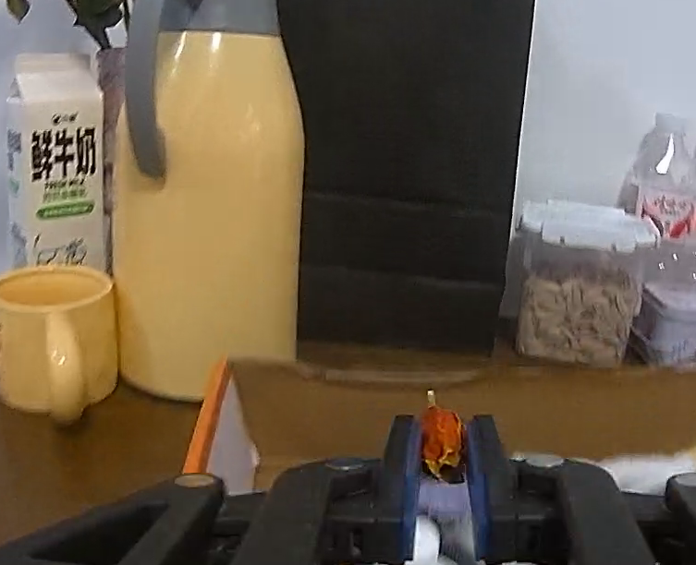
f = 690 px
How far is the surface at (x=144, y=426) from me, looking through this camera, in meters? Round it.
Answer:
Approximately 0.43m.
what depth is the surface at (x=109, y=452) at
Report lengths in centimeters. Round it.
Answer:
Roughly 40cm.
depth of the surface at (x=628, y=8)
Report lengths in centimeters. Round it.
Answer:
Depth: 60cm.
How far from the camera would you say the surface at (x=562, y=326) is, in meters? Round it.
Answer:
Close to 0.56m.
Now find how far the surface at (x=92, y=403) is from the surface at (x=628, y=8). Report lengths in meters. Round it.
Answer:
I'd say 0.59m.
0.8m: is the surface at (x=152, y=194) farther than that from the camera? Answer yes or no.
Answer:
No.
